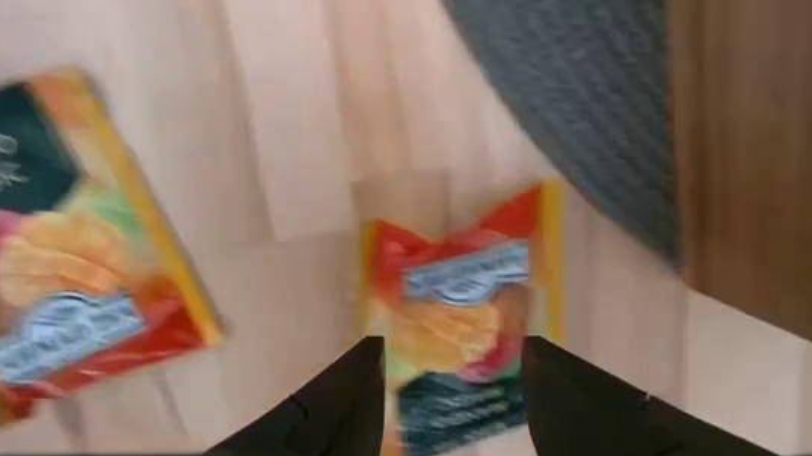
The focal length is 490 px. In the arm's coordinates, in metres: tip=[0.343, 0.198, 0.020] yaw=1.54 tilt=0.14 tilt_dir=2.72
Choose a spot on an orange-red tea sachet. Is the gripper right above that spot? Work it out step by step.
Orange-red tea sachet: pixel (459, 319)
Where the gripper would land: (446, 332)
Error right in the image: about 0.004 m
Error up in the image: about 0.003 m
Image right, in the arm's axes = (cos(yaw), sin(yaw)) = (cos(1.54), sin(1.54)) = (0.031, 1.000)
Image up, in the arm's axes = (-sin(yaw), cos(yaw)) = (-1.000, 0.031)
Move = error right * image right + error up * image up = 0.004 * (0.031, 1.000) + 0.003 * (-1.000, 0.031) = (-0.003, 0.004) m
Target = tip + move = (0.343, 0.198) + (-0.003, 0.004) = (0.340, 0.202) m
Distance to move = sqrt((-0.003)^2 + 0.004^2) = 0.005 m
Lined up (within 0.02 m)? 0.005 < 0.02, so yes
